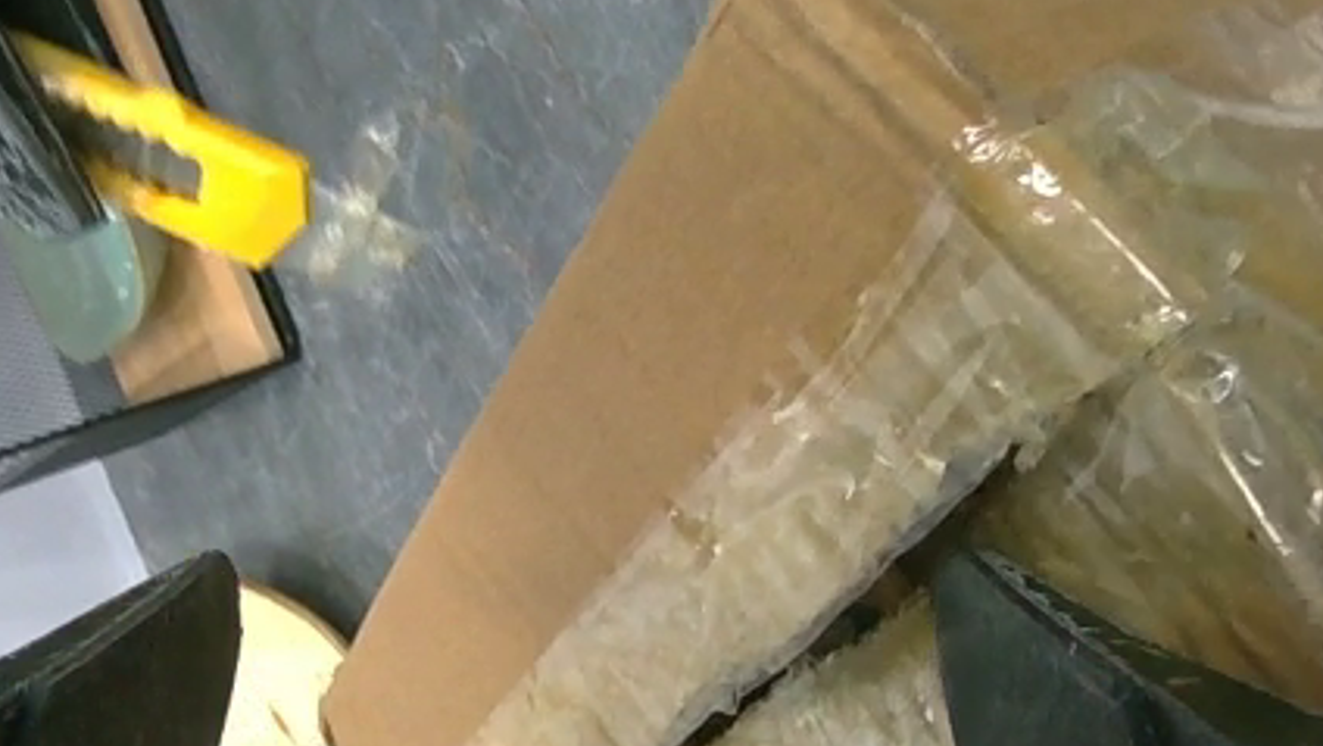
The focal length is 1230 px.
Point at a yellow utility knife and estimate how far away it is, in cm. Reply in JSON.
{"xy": [219, 188], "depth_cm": 20.0}
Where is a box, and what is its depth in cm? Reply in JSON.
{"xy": [890, 17], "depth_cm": 11.8}
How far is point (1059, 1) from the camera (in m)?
0.13
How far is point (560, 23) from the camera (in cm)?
33.3
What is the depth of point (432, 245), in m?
0.41
